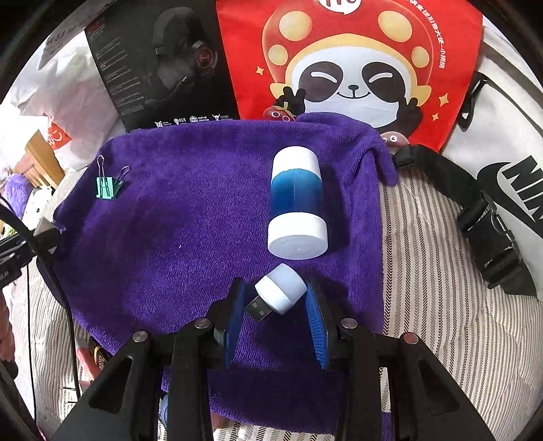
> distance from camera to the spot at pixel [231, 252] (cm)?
14.3cm.
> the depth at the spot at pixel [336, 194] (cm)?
15.8cm.
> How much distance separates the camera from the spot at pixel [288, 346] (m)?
0.109m.
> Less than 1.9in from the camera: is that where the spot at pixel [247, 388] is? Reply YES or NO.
NO.
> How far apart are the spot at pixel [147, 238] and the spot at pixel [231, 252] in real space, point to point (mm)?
82mm.
